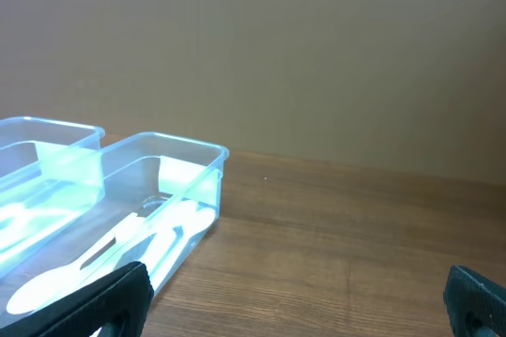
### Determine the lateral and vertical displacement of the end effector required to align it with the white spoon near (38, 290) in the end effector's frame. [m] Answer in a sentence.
The alignment correction needed for the white spoon near (38, 290) in gripper coordinates is 0.244 meters to the left and 0.152 meters down.

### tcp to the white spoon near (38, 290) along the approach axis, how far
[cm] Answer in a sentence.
Along the tool axis, the white spoon near (38, 290) sits beyond the tool tip by 13.6 centimeters.

